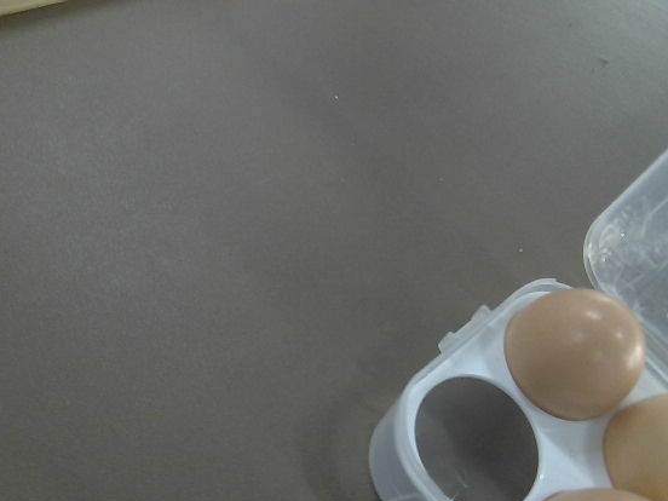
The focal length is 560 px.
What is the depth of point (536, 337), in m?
0.176
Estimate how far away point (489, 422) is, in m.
0.208
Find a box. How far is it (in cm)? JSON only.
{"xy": [467, 472], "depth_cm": 19.6}
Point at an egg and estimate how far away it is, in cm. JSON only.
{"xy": [574, 345], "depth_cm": 16.8}
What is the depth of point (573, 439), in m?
0.181
